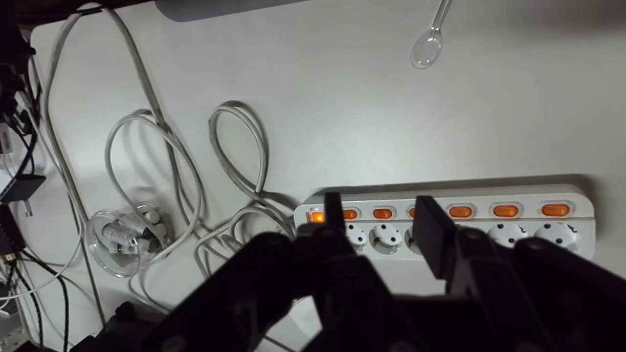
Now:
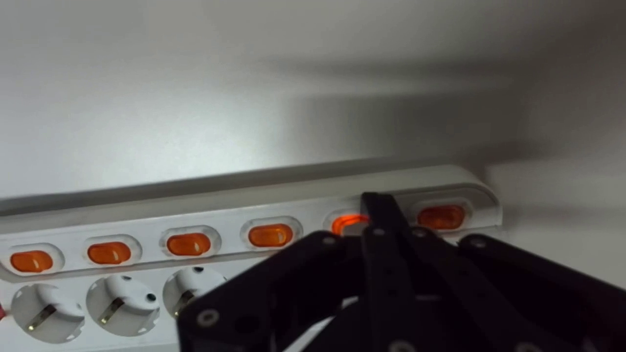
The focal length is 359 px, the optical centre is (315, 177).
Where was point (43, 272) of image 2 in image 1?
[353, 219]
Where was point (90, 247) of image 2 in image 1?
[374, 210]
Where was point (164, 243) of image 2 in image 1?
[408, 211]
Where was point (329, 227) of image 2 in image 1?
[492, 210]
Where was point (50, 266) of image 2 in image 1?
[355, 217]
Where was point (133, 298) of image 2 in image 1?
[384, 238]
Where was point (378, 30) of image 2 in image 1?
[524, 114]
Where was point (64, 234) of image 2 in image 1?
[363, 203]
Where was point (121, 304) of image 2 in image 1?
[378, 240]
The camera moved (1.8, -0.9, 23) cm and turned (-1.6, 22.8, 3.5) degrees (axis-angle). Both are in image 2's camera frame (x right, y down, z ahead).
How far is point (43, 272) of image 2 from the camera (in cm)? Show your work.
In image 1: (353, 219)
Lens distortion: small
Corrected for the turn = (353, 219) rotated by (1.6, -22.8, -3.5) degrees = (209, 212)
Shift in x = 209 - 43 = 166 px
Pixels from centre = 209 - 315 = -106 px
Depth = (focal length · move right - pixels from centre · move ahead) / shift = (359 · 1.8 - (-106) · 23) / 166 = (646.2 - (-2438)) / 166 = 3084.2 / 166 = 18.6 cm
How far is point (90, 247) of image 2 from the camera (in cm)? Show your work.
In image 1: (374, 210)
Lens distortion: small
Corrected for the turn = (374, 210) rotated by (1.6, -22.8, -3.5) degrees = (231, 201)
Shift in x = 231 - 90 = 141 px
Pixels from centre = 231 - 315 = -84 px
Depth = (focal length · move right - pixels from centre · move ahead) / shift = (359 · 1.8 - (-84) · 23) / 141 = (646.2 - (-1932)) / 141 = 2578.2 / 141 = 18.3 cm
